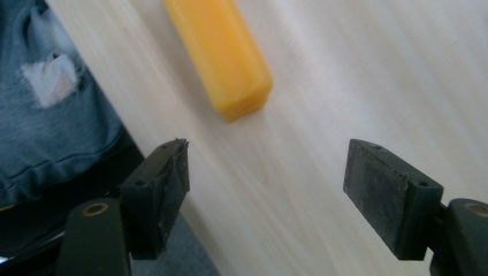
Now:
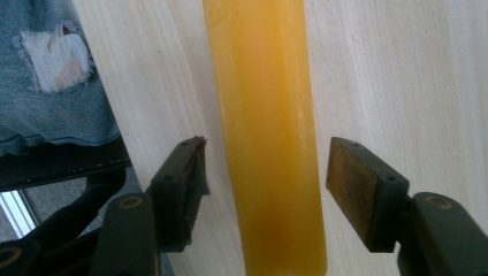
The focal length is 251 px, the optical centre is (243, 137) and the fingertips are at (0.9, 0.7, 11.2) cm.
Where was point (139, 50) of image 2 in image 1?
[111, 33]
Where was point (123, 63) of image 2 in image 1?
[103, 49]
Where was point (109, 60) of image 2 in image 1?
[91, 48]
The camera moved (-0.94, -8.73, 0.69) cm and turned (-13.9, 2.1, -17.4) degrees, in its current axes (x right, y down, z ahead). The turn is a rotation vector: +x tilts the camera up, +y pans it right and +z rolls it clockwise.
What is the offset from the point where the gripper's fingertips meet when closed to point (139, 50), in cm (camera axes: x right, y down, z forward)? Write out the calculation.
Same point in image 1: (111, 33)
Lens distortion: small
Corrected for the turn = (111, 33) rotated by (13.9, -2.1, 17.4) degrees = (130, -97)
Shift in y = -97 - 50 = -147 px
Pixels from centre = -97 - 137 = -234 px
Depth = (focal length * move down - pixels from centre * move ahead) / shift = (251 * (-8.73) - (-234) * 0.69) / (-147) = (-2191.23 - (-161.46)) / (-147) = -2029.77 / (-147) = 13.8 cm
Right of the camera = (x - centre x) * depth / focal length = (139 - 243) * 13.8 / 251 = -5.7 cm
Down from the camera = (y - centre y) * depth / focal length = (50 - 137) * 13.8 / 251 = -4.8 cm
From the fingertips = (right, down, depth) - fingertips = (-5.7, -4.8, 13.8) - (0.9, 0.7, 11.2) = (-6.6, -5.5, 2.6) cm
Between the fingers? no
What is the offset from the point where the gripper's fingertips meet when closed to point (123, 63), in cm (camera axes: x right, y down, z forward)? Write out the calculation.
Same point in image 1: (103, 49)
Lens distortion: small
Corrected for the turn = (103, 49) rotated by (13.9, -2.1, 17.4) degrees = (117, -79)
Shift in y = -79 - 63 = -142 px
Pixels from centre = -79 - 137 = -216 px
Depth = (focal length * move down - pixels from centre * move ahead) / shift = (251 * (-8.73) - (-216) * 0.69) / (-142) = (-2191.23 - (-149.04)) / (-142) = -2042.19 / (-142) = 14.4 cm
Right of the camera = (x - centre x) * depth / focal length = (123 - 243) * 14.4 / 251 = -6.9 cm
Down from the camera = (y - centre y) * depth / focal length = (63 - 137) * 14.4 / 251 = -4.2 cm
From the fingertips = (right, down, depth) - fingertips = (-6.9, -4.2, 14.4) - (0.9, 0.7, 11.2) = (-7.8, -4.9, 3.2) cm
Between the fingers? no
